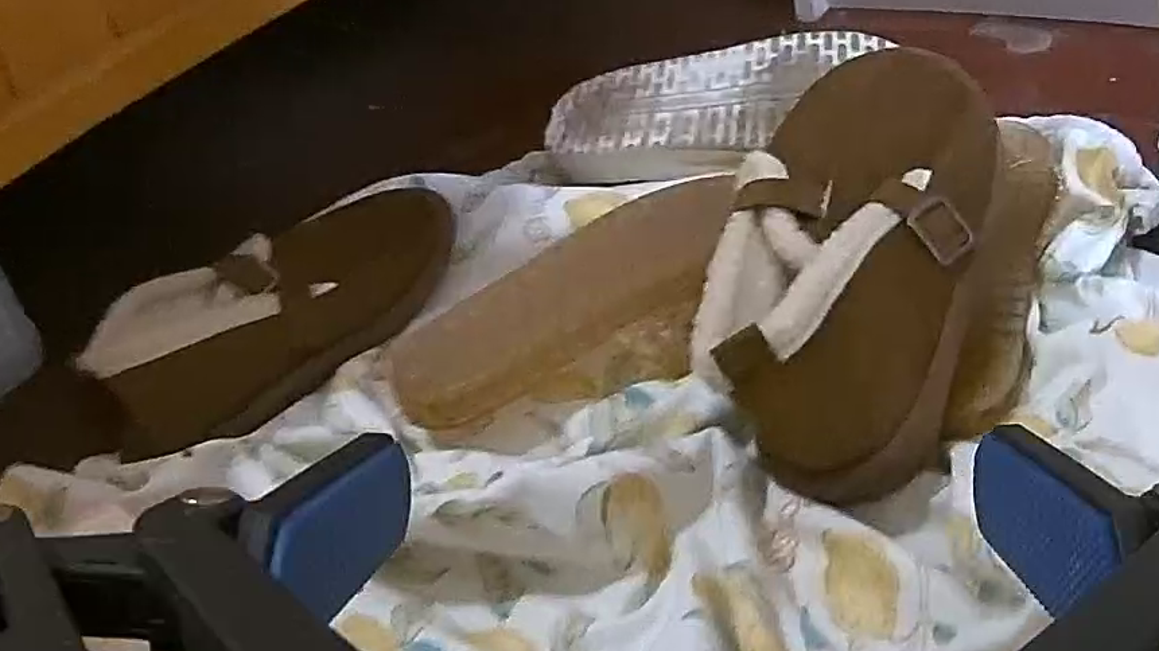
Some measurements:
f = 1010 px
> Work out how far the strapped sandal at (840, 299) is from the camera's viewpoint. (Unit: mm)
374 mm
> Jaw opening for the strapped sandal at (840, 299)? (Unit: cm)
10.9 cm
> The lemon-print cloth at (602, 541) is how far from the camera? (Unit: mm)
361 mm
